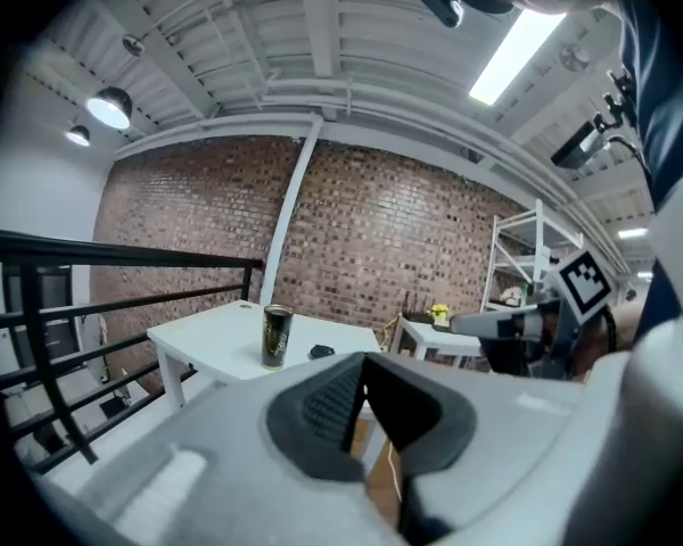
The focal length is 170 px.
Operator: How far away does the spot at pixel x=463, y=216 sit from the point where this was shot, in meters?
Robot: 1.44 meters
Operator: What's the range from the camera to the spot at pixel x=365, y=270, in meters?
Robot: 1.50 meters
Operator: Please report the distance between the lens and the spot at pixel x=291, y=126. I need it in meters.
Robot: 1.48 meters
